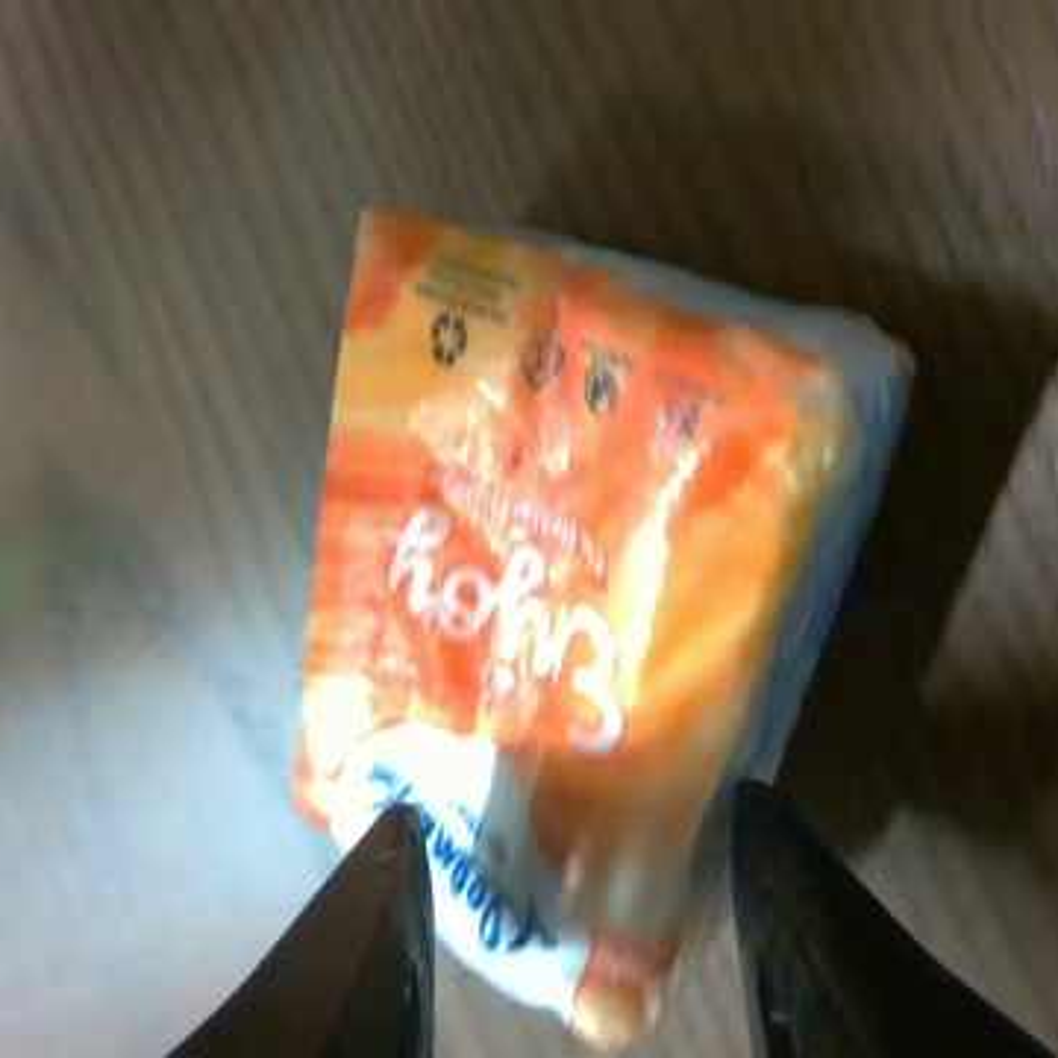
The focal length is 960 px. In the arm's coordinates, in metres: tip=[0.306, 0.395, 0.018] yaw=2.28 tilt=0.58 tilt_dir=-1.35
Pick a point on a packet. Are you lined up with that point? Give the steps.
Packet: pixel (609, 442)
Spot straight below the gripper: (550, 874)
Gap right in the picture ≈ 0.009 m
Gap up in the picture ≈ 0.044 m
Picture right, in the arm's axes = (cos(yaw), sin(yaw)) = (cos(2.28), sin(2.28)) = (-0.651, 0.759)
Picture up, in the arm's axes = (-sin(yaw), cos(yaw)) = (-0.759, -0.651)
Move = gap right × picture right + gap up × picture up = 0.009 × (-0.651, 0.759) + 0.044 × (-0.759, -0.651) = (-0.039, -0.022) m
Goal = tip + move = (0.306, 0.395) + (-0.039, -0.022) = (0.267, 0.373) m
Distance to move = √((-0.039)² + (-0.022)²) = 0.045 m
Lined up (within 0.02 m)? 0.045 ≥ 0.02, so no
